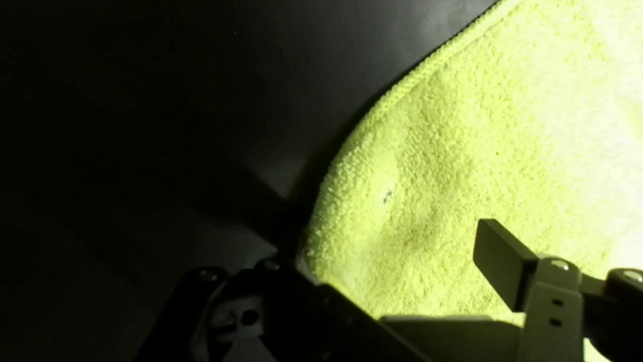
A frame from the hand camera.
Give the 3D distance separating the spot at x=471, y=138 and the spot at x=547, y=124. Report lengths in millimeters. Around 43 mm
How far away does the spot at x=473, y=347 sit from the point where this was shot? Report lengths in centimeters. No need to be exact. Around 9 cm
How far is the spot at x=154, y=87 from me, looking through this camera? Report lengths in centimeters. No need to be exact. Around 13 cm
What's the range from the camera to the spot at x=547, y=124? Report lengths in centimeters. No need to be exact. Around 18 cm
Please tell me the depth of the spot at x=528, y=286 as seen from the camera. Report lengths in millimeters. Around 127 mm
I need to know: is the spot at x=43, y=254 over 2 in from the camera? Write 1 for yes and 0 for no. 1
